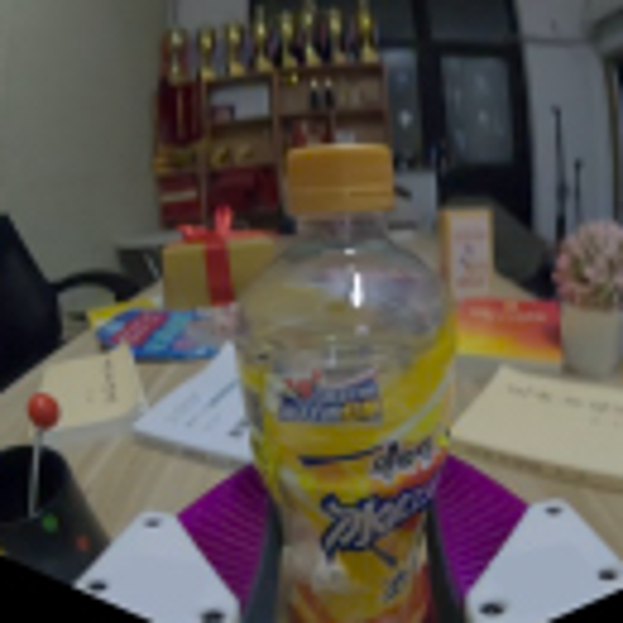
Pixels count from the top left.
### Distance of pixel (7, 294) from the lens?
Approx. 123.1 centimetres.

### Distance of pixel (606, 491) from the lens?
Approx. 22.6 centimetres.

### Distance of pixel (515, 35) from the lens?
Approx. 277.4 centimetres.

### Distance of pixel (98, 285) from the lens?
Approx. 142.9 centimetres.

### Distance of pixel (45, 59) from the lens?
Approx. 156.0 centimetres.

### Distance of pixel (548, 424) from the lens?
Approx. 30.6 centimetres.

